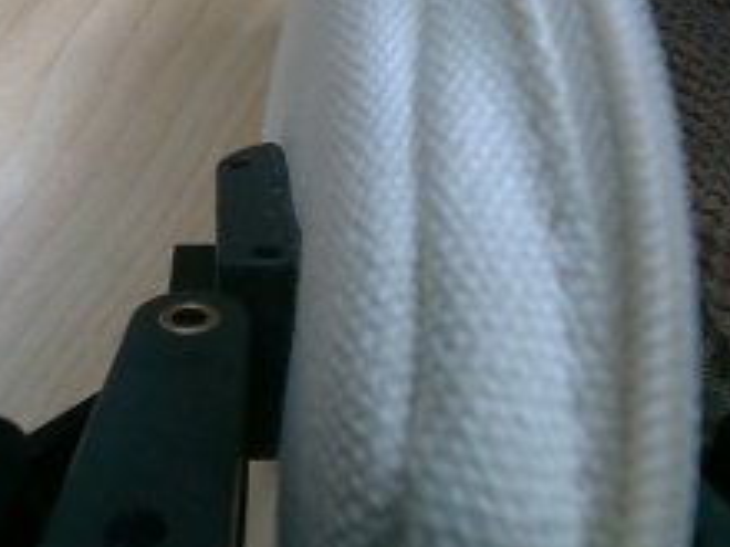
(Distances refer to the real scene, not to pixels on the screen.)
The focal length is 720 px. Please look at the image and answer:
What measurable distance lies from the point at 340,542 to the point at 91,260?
120 millimetres

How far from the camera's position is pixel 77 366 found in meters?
0.153

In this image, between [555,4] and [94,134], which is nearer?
[555,4]

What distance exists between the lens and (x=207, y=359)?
0.071 meters

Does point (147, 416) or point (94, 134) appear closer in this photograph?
point (147, 416)

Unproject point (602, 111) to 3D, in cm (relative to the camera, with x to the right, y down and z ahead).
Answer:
(2.3, -1.6, 7.5)

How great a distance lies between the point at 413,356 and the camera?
6.9 centimetres

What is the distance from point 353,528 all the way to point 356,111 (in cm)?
4.4

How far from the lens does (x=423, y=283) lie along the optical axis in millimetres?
71

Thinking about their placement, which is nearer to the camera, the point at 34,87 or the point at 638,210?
the point at 638,210

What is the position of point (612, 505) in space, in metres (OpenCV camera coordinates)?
(0.019, 0.018, 0.063)

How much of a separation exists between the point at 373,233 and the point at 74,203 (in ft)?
0.401

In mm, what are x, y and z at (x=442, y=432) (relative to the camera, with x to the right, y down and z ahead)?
(6, 14, 66)

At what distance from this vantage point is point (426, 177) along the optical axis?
7.5cm

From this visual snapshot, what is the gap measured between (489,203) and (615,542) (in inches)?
1.21

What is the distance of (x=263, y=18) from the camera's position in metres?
0.237

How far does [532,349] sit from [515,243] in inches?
0.40

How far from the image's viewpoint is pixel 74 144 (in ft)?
0.592

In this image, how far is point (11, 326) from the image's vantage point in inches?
5.92

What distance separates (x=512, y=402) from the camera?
65mm
